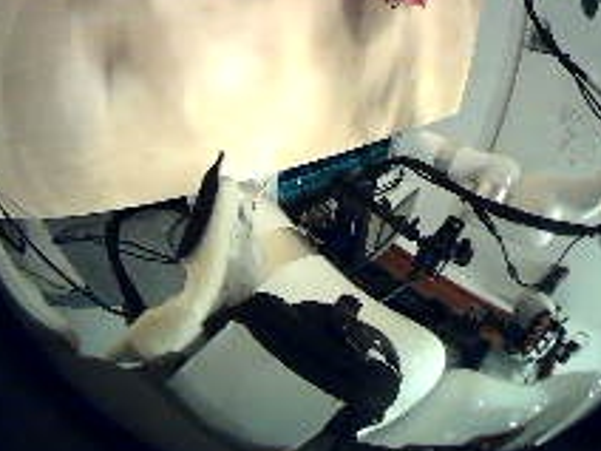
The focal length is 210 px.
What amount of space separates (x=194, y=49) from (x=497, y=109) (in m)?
1.342

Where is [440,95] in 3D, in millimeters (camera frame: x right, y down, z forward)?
(392, -323, 436)

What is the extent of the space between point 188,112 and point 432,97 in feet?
1.796

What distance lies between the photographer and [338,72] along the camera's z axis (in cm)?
22.6

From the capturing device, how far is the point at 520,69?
1.643ft

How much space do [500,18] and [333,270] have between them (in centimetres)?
133.9

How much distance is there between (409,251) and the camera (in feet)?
5.521

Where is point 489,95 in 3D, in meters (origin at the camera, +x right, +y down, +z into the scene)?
(1.006, -0.563, 0.715)

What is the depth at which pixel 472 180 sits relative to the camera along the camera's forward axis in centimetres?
38.5

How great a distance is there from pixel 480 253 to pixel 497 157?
4.361 feet

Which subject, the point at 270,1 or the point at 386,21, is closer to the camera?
the point at 270,1

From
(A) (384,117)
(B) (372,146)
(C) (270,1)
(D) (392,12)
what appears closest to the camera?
(C) (270,1)

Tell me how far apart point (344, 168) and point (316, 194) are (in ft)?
0.269

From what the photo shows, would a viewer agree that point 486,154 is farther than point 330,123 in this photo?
Yes

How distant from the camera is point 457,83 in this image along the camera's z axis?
470 mm

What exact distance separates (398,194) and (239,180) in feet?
4.240

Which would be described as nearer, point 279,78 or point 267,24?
point 267,24

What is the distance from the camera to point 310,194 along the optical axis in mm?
451

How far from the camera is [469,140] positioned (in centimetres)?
96.2

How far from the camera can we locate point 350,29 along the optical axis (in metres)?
0.185

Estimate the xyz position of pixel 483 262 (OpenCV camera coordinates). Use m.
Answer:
(1.230, 0.428, 1.319)

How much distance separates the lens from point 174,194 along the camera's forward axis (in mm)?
235

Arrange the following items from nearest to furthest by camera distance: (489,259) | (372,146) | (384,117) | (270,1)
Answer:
(270,1) < (384,117) < (372,146) < (489,259)
